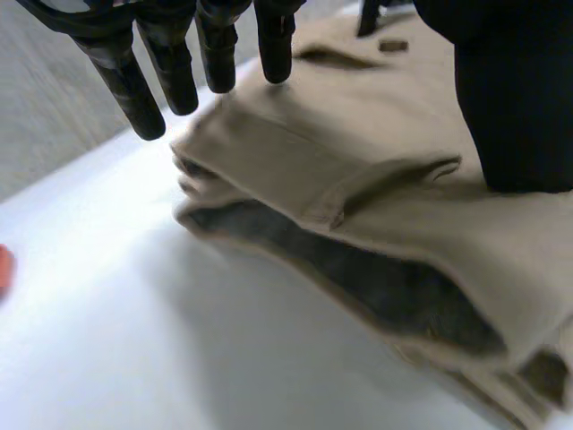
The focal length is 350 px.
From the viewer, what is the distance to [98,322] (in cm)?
17.7

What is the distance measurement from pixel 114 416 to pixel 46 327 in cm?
8.6

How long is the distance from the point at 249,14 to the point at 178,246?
0.58m

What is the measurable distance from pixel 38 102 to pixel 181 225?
407 millimetres

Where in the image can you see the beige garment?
[376,206]

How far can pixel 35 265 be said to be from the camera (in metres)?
0.26

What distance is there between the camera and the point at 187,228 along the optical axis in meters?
0.22

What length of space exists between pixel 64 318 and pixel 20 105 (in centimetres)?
41.8

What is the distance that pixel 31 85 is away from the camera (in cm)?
46.9

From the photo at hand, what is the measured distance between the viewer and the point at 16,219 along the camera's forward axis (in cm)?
37.6

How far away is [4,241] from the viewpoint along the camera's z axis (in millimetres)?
330

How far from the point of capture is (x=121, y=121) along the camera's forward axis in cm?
55.0

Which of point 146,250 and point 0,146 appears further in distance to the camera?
point 0,146

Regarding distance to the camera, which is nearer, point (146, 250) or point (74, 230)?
point (146, 250)

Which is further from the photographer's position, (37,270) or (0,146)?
(0,146)

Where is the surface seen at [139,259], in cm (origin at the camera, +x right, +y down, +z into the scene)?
(-8.9, 2.5, 21.1)

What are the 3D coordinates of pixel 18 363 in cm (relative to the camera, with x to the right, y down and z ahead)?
(-13.3, 7.2, 17.2)

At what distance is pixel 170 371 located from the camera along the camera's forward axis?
5.81 inches
